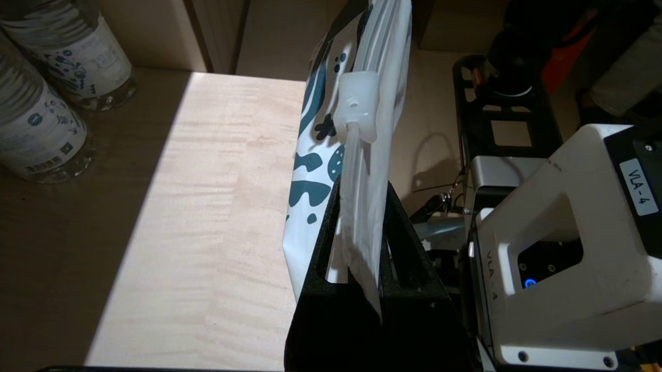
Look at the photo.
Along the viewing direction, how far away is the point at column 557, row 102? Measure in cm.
139.8 centimeters.
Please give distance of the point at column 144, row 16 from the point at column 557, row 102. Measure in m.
1.554 meters.
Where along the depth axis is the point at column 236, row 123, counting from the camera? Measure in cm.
34.6 centimeters.
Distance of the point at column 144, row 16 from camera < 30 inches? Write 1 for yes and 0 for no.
1
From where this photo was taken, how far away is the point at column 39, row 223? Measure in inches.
11.3 inches.
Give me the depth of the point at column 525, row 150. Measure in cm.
51.6 centimeters.
